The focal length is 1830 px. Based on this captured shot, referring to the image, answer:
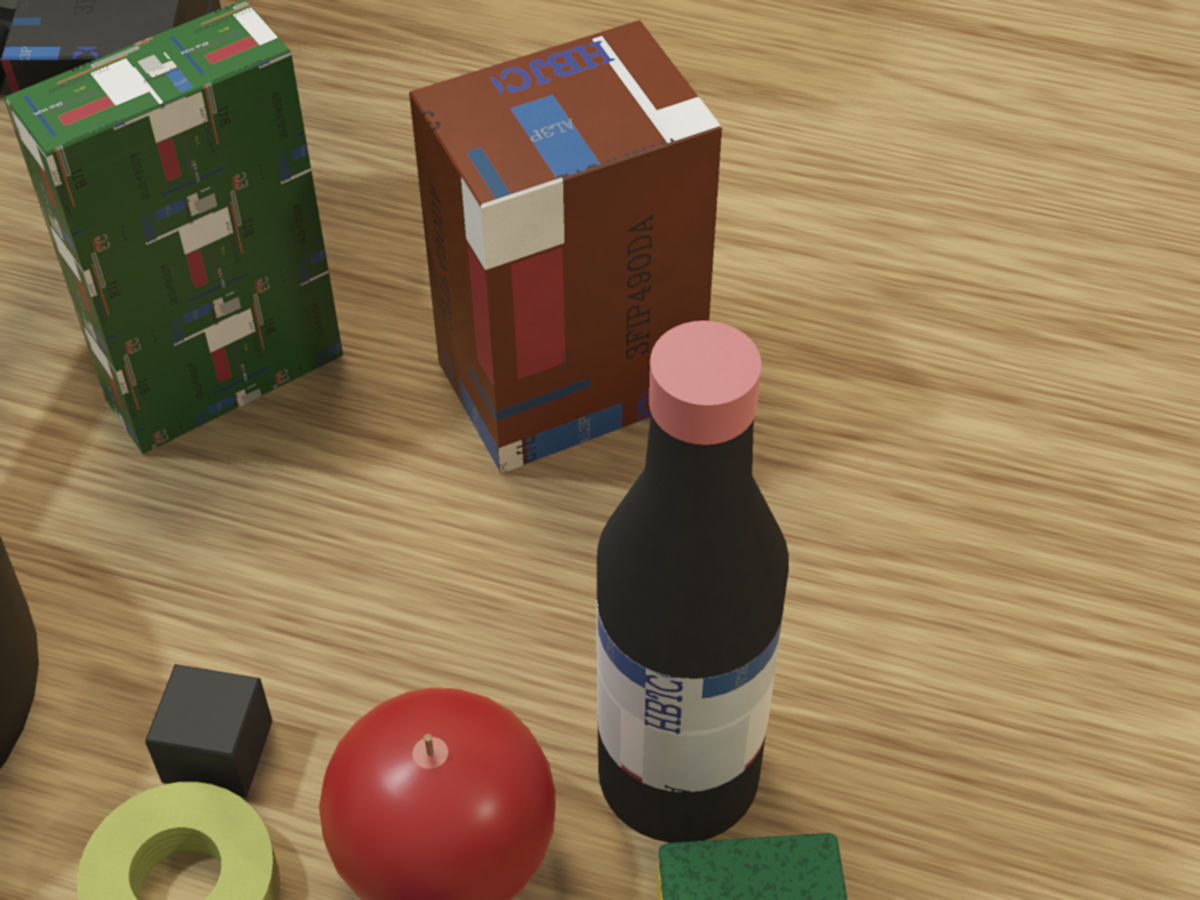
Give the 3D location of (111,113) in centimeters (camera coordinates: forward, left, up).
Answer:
(64.8, 17.3, 11.9)

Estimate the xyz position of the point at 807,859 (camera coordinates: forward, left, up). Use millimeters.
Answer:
(615, -70, -137)

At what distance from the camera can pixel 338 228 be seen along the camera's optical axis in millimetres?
852

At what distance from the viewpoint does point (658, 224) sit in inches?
27.18

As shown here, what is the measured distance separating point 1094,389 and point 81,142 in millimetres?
430

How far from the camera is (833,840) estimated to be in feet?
2.033

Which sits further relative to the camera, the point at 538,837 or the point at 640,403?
the point at 640,403

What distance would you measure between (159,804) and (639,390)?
0.255 meters

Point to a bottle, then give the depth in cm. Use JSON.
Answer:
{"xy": [690, 600], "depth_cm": 54.4}

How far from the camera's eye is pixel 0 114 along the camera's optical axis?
901 millimetres

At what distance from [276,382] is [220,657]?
0.444 ft

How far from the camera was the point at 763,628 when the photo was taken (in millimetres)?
564

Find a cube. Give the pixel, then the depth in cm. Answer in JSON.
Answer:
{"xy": [210, 729], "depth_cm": 65.3}

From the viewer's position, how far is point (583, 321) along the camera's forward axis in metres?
0.713

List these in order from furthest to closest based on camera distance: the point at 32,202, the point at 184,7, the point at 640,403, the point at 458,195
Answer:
the point at 32,202, the point at 640,403, the point at 184,7, the point at 458,195

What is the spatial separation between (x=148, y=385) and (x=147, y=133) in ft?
0.411

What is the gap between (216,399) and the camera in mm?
773

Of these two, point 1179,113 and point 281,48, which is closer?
point 281,48

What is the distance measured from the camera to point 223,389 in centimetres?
77.2
